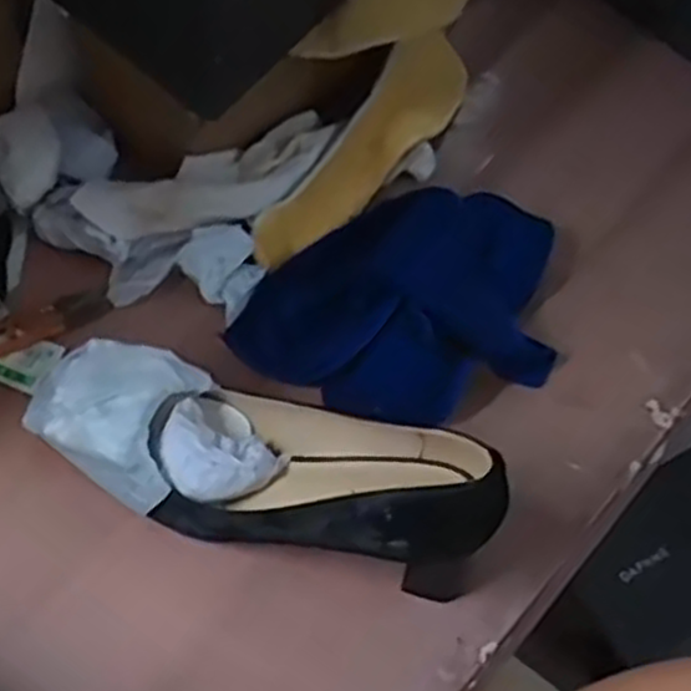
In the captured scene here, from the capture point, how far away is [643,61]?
709mm

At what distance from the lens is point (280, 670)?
1.478 feet

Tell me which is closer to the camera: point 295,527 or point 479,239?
point 295,527

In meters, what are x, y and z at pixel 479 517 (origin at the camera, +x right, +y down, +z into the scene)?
(0.058, 0.076, 0.404)

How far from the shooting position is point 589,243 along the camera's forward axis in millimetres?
592

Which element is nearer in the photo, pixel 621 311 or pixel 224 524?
pixel 224 524

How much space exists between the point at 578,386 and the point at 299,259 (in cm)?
17.9

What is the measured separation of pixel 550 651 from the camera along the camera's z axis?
3.621 ft

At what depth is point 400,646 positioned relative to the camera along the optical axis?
1.527ft

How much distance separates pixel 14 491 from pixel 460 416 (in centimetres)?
25.0

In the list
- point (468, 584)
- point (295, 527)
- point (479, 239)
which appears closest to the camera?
point (295, 527)

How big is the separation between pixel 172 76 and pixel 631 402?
0.312 m

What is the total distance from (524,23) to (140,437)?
459 mm

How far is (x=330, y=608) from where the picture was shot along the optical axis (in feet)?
1.537

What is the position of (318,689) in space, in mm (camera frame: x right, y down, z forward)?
(-14, 172, 449)

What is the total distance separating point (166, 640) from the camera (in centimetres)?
45.1

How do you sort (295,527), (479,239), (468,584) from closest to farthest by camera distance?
(295,527) < (468,584) < (479,239)

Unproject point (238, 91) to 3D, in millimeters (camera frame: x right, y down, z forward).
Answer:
(-55, -126, 482)

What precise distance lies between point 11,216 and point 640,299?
0.383m

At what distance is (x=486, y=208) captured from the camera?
1.878ft

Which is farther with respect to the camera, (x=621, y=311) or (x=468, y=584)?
(x=621, y=311)

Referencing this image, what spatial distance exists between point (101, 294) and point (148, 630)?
0.678 ft

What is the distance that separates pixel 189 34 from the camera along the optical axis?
0.445 meters
